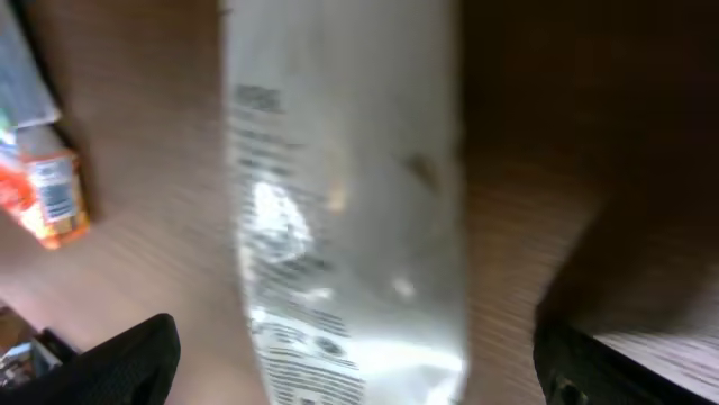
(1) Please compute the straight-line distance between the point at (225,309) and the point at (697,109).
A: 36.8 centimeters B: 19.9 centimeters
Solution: B
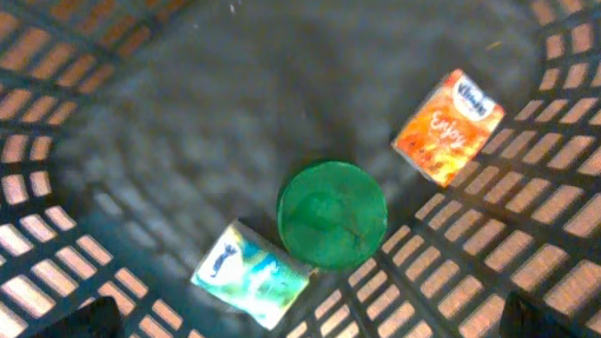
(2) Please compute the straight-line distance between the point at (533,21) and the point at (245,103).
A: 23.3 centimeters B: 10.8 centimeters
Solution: A
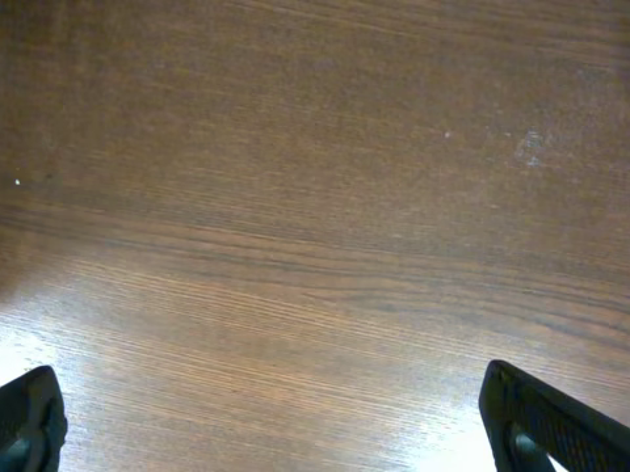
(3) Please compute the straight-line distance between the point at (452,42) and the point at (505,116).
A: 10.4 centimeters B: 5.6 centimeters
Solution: B
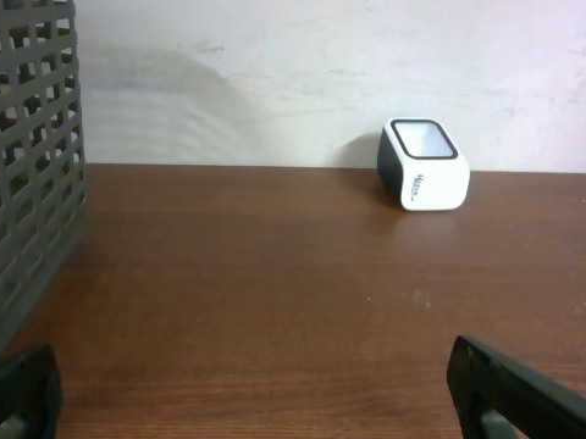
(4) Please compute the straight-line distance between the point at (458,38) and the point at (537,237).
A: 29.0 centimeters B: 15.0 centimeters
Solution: A
